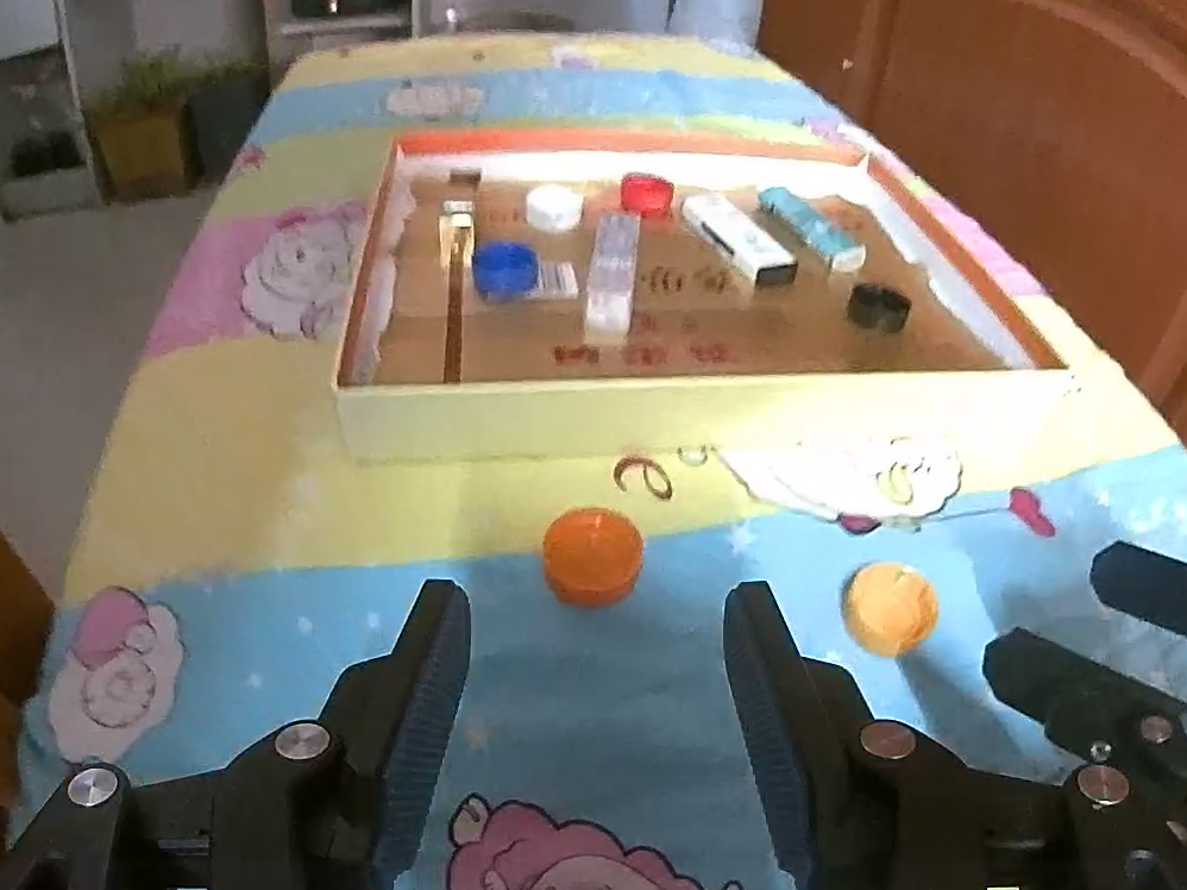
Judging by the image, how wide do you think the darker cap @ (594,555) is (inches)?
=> around 1.2 inches
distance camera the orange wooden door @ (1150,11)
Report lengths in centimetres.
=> around 41.5 centimetres
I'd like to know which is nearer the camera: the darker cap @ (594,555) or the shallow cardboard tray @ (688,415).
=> the darker cap
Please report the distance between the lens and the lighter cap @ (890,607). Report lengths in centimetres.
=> around 21.4 centimetres
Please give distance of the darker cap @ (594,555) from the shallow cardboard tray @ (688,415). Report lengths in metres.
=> around 0.065 metres
